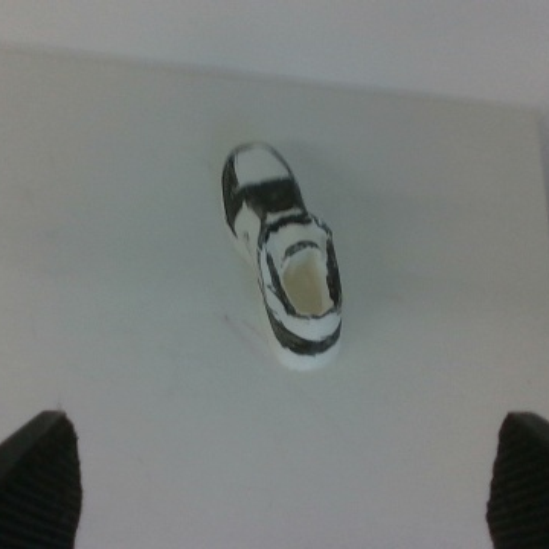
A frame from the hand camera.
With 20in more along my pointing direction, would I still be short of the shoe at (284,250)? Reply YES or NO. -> NO
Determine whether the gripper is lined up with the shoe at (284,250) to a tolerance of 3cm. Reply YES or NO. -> NO
